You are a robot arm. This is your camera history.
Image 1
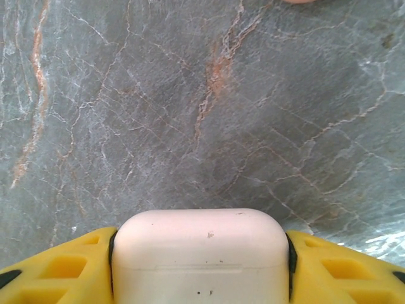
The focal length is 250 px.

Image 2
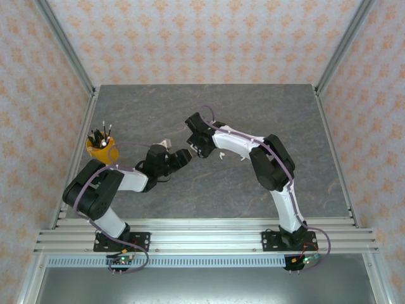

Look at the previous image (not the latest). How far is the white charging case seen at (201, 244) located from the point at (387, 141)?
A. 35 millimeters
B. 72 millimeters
B. 72 millimeters
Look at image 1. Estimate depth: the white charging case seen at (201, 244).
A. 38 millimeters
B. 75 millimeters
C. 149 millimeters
B. 75 millimeters
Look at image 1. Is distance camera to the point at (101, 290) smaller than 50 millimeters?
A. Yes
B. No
B. No
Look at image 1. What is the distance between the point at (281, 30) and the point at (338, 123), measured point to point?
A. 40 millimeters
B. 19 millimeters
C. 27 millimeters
A. 40 millimeters
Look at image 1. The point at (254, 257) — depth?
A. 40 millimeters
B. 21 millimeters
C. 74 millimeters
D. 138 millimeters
C. 74 millimeters
